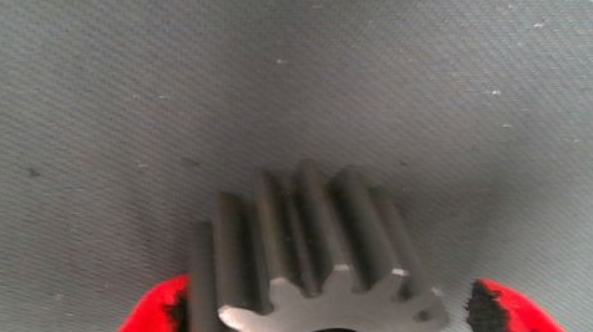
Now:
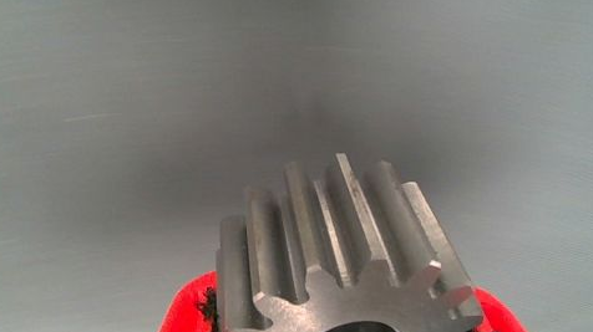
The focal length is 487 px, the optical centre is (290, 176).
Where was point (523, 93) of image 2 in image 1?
out of view
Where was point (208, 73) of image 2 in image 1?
[469, 225]
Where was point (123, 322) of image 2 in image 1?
out of view
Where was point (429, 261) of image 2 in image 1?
on the gripper
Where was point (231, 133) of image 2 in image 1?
[449, 282]
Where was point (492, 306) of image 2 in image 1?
on the gripper
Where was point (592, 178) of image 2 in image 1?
out of view
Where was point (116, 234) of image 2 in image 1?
out of view
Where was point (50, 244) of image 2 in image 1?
out of view
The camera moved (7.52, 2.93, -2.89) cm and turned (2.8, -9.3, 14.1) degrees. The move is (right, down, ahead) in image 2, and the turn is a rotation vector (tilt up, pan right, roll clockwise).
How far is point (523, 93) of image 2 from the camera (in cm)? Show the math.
Match in image 1: out of view, so can't triangulate
Depth by eye ≈ 14.1 cm
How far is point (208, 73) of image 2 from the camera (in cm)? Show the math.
Match in image 1: (469, 225)
Lens distortion: small
Corrected for the turn = (469, 225) rotated by (-2.8, 9.3, -14.1) degrees = (576, 195)
Shift in x = 576 - 208 = 368 px
Pixels from centre = 576 - 290 = 286 px
Depth = (focal length · move right - pixels from centre · move ahead) / shift = (487 · 7.52 - 286 · (-2.89)) / 368 = (3662.24 - (-826.54)) / 368 = 4488.78 / 368 = 12.2 cm
